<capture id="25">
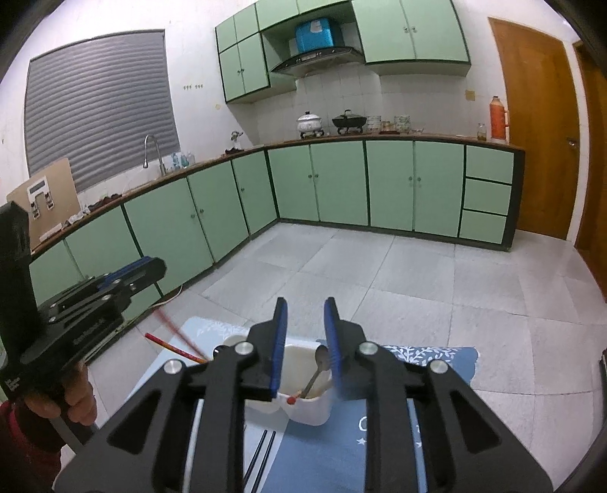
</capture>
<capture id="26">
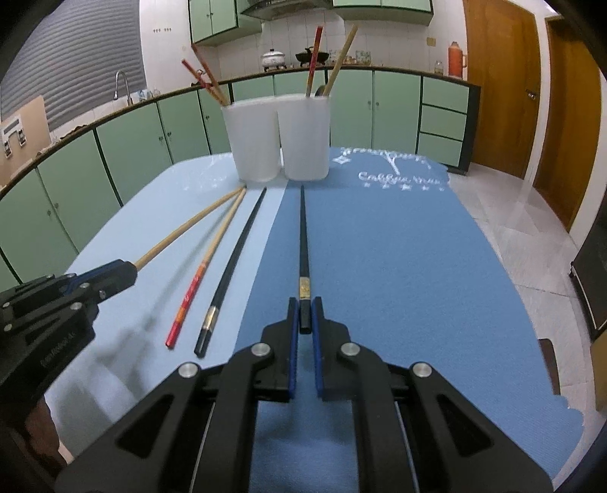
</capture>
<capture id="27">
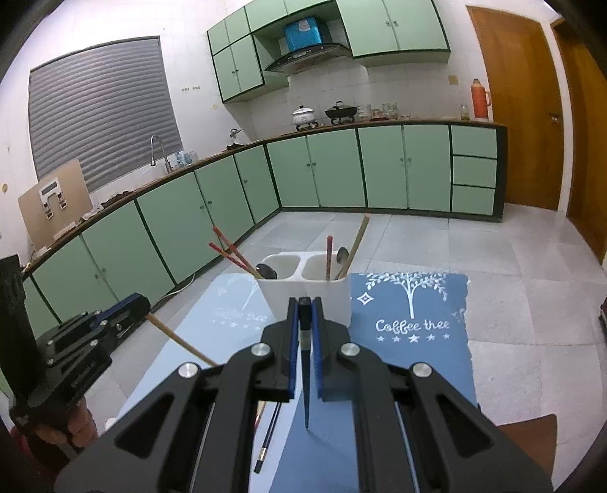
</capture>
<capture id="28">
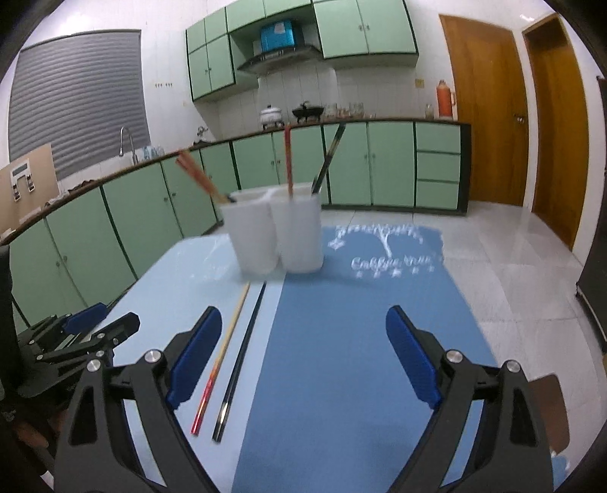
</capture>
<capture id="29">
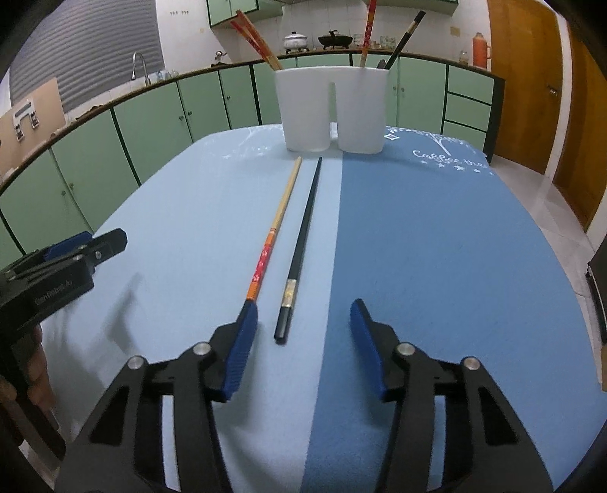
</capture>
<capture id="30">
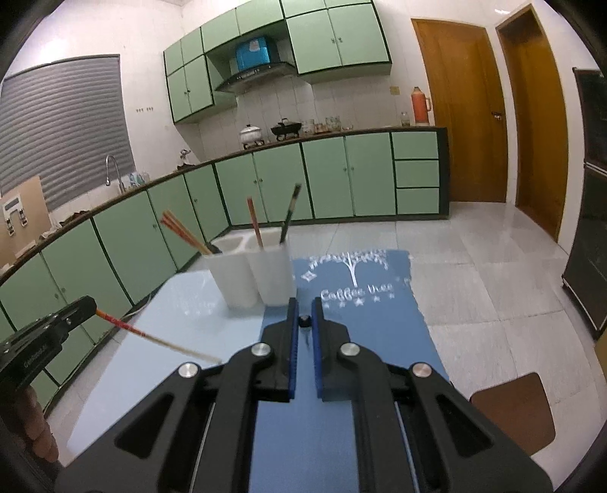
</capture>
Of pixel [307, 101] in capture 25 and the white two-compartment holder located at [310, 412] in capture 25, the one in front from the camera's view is the white two-compartment holder located at [310, 412] in capture 25.
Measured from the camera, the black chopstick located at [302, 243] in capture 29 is 0.17 metres away.
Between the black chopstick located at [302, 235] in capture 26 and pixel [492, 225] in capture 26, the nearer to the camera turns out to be the black chopstick located at [302, 235] in capture 26.
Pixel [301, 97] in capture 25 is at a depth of 2.09 metres.
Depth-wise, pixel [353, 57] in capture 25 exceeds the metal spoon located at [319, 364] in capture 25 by 1.18 metres.
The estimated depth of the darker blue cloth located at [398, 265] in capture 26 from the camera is 0.19 metres.
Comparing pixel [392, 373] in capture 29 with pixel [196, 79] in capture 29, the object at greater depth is pixel [196, 79] in capture 29.
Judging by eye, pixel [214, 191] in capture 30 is 2.16 metres from the camera.
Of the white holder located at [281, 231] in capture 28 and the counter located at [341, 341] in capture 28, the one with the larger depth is the white holder.
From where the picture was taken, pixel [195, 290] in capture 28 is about 0.35 metres away.
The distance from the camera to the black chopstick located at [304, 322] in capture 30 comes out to 0.12 metres.
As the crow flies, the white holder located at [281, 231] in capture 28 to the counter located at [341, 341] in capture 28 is 0.18 metres.
